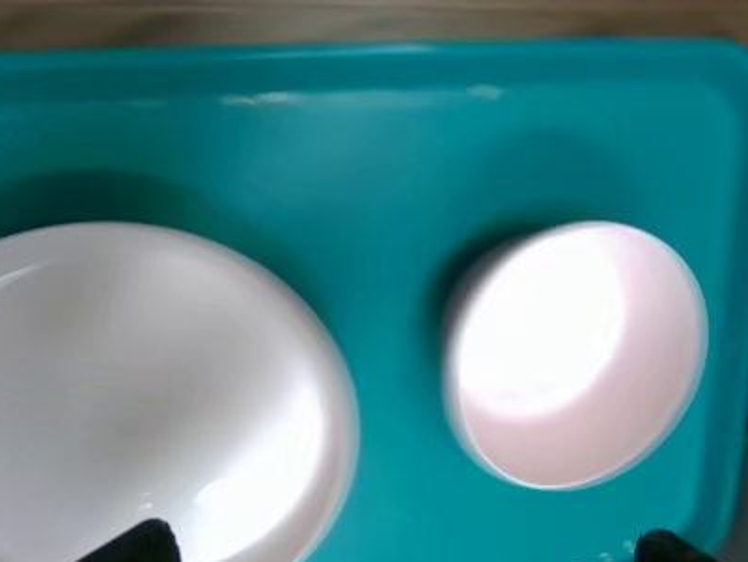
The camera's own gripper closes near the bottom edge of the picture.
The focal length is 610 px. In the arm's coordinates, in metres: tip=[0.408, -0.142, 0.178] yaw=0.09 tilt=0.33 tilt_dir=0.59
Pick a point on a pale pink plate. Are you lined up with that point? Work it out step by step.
Pale pink plate: pixel (90, 421)
Going straight down, the gripper lands at: (290, 304)
Gap right in the picture ≈ -0.082 m
Gap up in the picture ≈ -0.047 m
Picture right, in the arm's axes = (cos(yaw), sin(yaw)) = (cos(0.09), sin(0.09)) = (0.996, 0.090)
Picture up, in the arm's axes = (-sin(yaw), cos(yaw)) = (-0.090, 0.996)
Move = gap right * picture right + gap up * picture up = -0.082 * (0.996, 0.090) + (-0.047) * (-0.090, 0.996) = (-0.077, -0.054) m
Goal = tip + move = (0.408, -0.142) + (-0.077, -0.054) = (0.331, -0.196) m
Length of the move = sqrt((-0.077)^2 + (-0.054)^2) = 0.094 m
Lined up (within 0.02 m)? 0.094 >= 0.02, so no
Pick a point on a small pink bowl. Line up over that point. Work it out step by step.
Small pink bowl: pixel (575, 355)
Going straight down, the gripper lands at: (290, 304)
Gap right in the picture ≈ 0.142 m
Gap up in the picture ≈ -0.038 m
Picture right, in the arm's axes = (cos(yaw), sin(yaw)) = (cos(0.09), sin(0.09)) = (0.996, 0.090)
Picture up, in the arm's axes = (-sin(yaw), cos(yaw)) = (-0.090, 0.996)
Move = gap right * picture right + gap up * picture up = 0.142 * (0.996, 0.090) + (-0.038) * (-0.090, 0.996) = (0.145, -0.025) m
Goal = tip + move = (0.408, -0.142) + (0.145, -0.025) = (0.553, -0.167) m
Length of the move = sqrt(0.145^2 + (-0.025)^2) = 0.147 m
Lined up before the move (within 0.02 m)? 0.147 >= 0.02, so no
